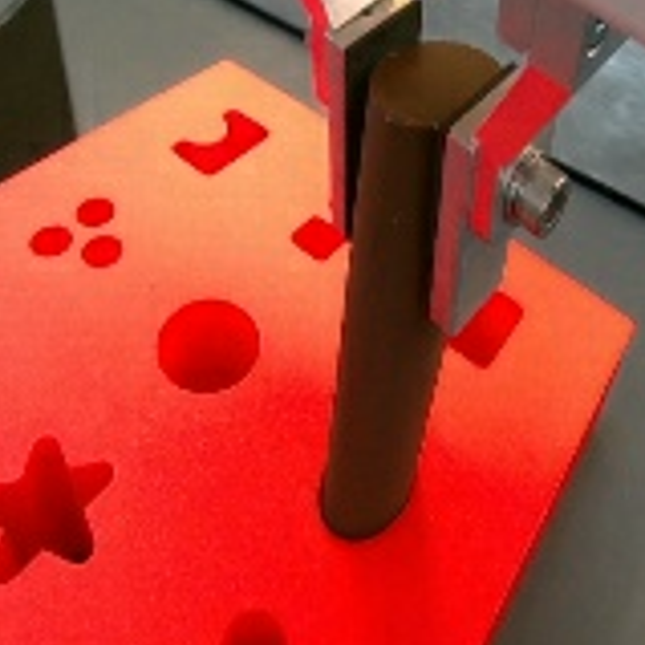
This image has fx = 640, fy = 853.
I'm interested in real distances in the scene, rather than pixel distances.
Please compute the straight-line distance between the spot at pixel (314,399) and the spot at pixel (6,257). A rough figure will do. 122 mm
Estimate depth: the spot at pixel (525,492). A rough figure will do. 201 mm
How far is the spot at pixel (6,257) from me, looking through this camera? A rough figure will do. 243 mm
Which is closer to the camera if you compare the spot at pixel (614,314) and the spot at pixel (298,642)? The spot at pixel (298,642)
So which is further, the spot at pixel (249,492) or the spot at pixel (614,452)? The spot at pixel (614,452)
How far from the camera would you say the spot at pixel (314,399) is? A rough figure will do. 220 mm
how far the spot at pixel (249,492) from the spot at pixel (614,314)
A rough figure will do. 162 mm
